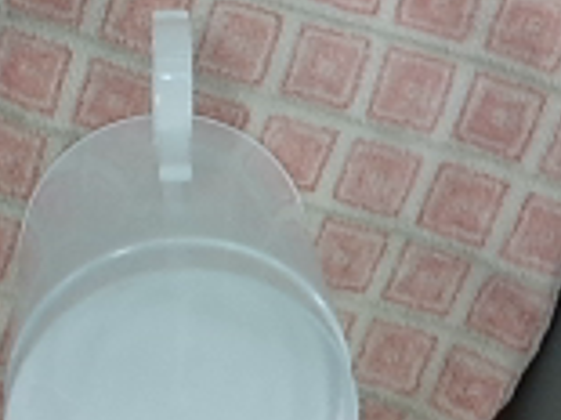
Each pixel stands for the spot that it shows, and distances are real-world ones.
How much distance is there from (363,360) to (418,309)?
0.064 feet

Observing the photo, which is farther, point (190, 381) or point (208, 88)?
point (208, 88)

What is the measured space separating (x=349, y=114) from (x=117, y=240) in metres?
0.087

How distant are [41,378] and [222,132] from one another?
8.8cm

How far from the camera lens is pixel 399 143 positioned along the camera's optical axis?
27.3 centimetres

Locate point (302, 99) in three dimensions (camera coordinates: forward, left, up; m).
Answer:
(0.265, -0.005, 0.026)

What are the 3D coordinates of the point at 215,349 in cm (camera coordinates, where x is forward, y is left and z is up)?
(20.1, 1.2, -2.5)

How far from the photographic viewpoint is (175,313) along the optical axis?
198 mm

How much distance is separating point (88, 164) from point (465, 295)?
0.104 metres

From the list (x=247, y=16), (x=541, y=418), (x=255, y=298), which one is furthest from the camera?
(x=541, y=418)

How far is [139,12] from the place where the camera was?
0.250 meters

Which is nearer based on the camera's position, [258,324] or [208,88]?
[258,324]

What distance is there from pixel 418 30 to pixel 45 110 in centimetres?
9.1

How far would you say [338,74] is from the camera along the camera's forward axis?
26.4cm

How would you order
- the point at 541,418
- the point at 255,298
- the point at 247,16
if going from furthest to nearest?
1. the point at 541,418
2. the point at 247,16
3. the point at 255,298

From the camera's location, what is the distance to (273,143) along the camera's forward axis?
270 mm

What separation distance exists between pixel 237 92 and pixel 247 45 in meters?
0.012

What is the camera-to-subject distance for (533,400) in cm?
28.9

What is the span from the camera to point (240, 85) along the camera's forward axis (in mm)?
261

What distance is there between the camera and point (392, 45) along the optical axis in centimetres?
26.7

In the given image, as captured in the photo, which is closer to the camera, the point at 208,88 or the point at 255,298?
the point at 255,298

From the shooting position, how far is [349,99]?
0.267m

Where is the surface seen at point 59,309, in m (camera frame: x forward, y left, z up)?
(0.196, 0.040, -0.018)
